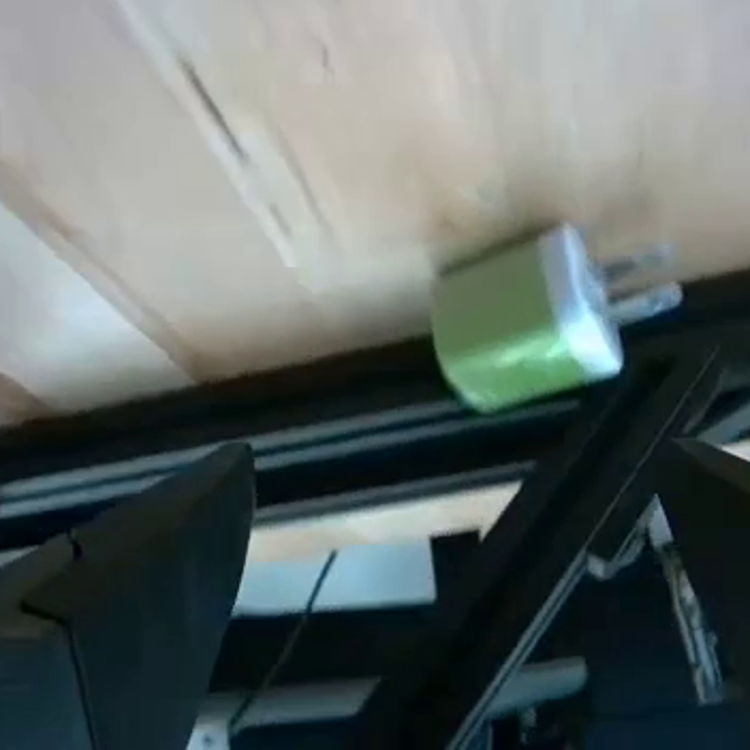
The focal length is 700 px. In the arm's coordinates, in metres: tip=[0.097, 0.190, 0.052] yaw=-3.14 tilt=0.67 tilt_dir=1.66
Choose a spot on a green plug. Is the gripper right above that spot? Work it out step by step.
Green plug: at (528, 321)
Spot straight below the gripper: (441, 183)
Error right in the image ≈ 0.018 m
Error up in the image ≈ -0.018 m
Image right, in the arm's axes = (cos(yaw), sin(yaw)) = (cos(-3.14), sin(-3.14)) = (-1.000, -0.002)
Image up, in the arm's axes = (-sin(yaw), cos(yaw)) = (0.002, -1.000)
Move = error right × image right + error up × image up = 0.018 × (-1.000, -0.002) + (-0.018) × (0.002, -1.000) = (-0.018, 0.018) m
Goal = tip + move = (0.097, 0.190) + (-0.018, 0.018) = (0.079, 0.208) m
Length of the move = √((-0.018)² + 0.018²) = 0.025 m
Lined up (within 0.02 m)? 0.025 ≥ 0.02, so no
